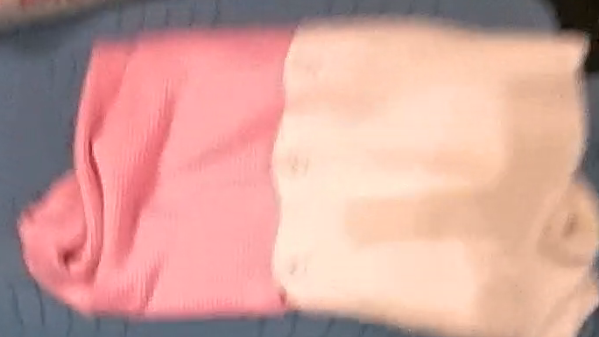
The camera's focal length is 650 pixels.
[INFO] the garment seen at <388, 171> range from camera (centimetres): 37.0
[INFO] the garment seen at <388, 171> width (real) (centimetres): 18.4
